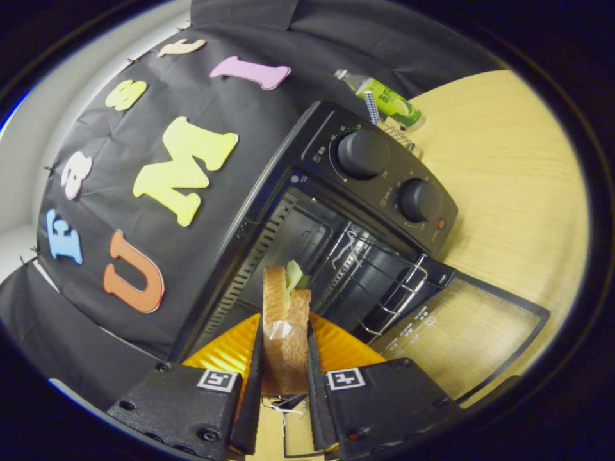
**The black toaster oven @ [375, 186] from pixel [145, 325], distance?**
They're about 37.0 inches apart.

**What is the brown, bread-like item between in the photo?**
It is between the two jaws of the gripper.

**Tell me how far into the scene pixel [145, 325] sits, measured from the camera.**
22.3 inches or so.

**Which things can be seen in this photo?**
Toaster oven, colorful letters, bottle, bread-like item, gripper, wooden table, black cloth

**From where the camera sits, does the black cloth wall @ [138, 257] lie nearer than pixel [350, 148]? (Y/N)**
N

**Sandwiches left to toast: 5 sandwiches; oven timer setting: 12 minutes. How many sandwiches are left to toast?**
There are 5 sandwiches left to toast.

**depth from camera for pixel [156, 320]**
Approximately 22.5 inches.

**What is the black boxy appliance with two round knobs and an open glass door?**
A toaster oven

